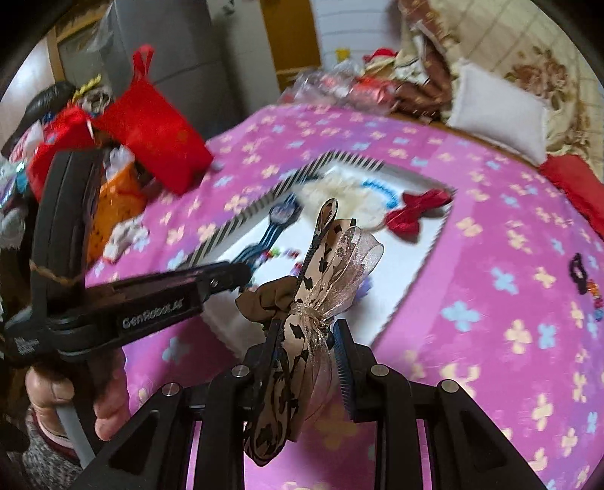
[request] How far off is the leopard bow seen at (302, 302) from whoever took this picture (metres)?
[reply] 0.125 metres
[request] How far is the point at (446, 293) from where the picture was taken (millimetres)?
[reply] 220 millimetres
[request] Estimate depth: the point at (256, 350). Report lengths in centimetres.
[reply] 9.5 centimetres
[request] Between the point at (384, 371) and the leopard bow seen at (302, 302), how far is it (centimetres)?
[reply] 6.1 centimetres
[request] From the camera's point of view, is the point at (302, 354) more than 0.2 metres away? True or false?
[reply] false
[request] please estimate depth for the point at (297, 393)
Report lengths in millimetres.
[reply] 94 millimetres
